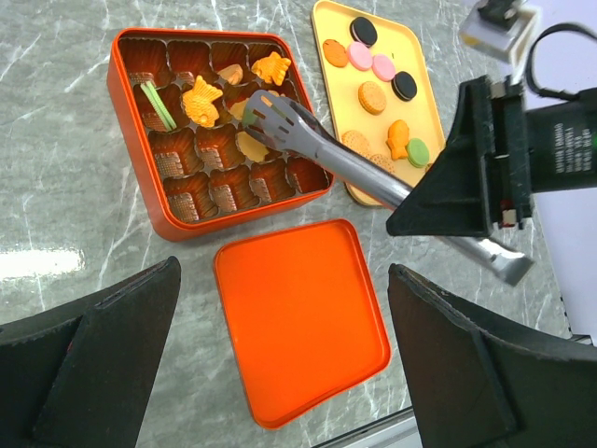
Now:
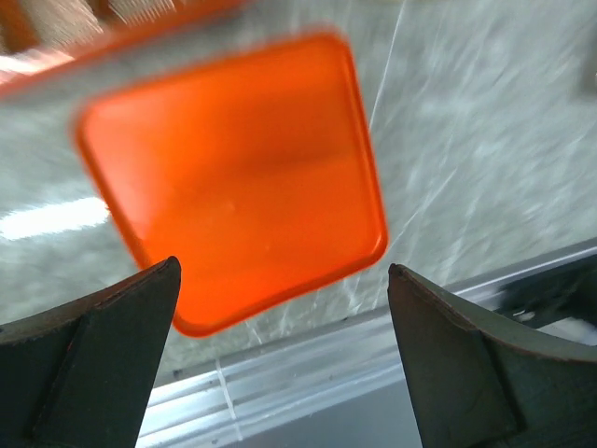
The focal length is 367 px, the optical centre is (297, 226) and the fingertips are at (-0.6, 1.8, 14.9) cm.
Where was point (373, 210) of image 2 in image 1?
[376, 326]
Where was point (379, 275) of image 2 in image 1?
[387, 384]
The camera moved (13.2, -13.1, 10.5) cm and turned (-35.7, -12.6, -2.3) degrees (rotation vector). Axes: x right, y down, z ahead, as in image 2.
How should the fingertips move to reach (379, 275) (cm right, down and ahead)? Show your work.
In image 1: (387, 384)
Lens distortion: small
With the camera's turn undone = (387, 384) rotated by (35.7, 12.6, 2.3) degrees = (470, 152)
Disparity in y = 152 - 275 = -123 px
Pixels from centre = 152 - 226 = -74 px
Depth = (focal length * move down - pixels from centre * move ahead) / disparity = (367 * (-13.1) - (-74) * 10.5) / (-123) = (-4807.7 - (-777)) / (-123) = -4030.7 / (-123) = 32.8 cm
Right of the camera = (x - centre x) * depth / focal length = (379 - 297) * 32.8 / 367 = 7.3 cm
Down from the camera = (y - centre y) * depth / focal length = (275 - 226) * 32.8 / 367 = 4.4 cm
From the fingertips = (right, down, depth) - fingertips = (7.3, 4.4, 32.8) - (-0.6, 1.8, 14.9) = (7.9, 2.6, 17.9) cm
Would closing now pinch that exact spot? no
